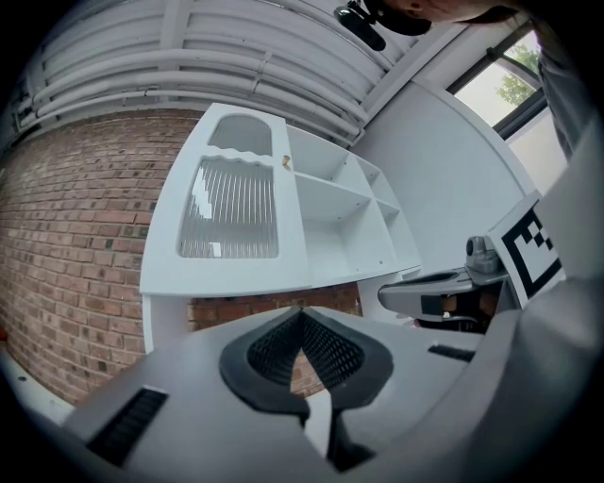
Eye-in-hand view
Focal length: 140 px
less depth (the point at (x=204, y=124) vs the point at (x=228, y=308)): point at (x=204, y=124)
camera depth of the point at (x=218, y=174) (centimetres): 27.7
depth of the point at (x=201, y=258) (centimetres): 20.1
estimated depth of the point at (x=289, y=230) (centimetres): 29.7
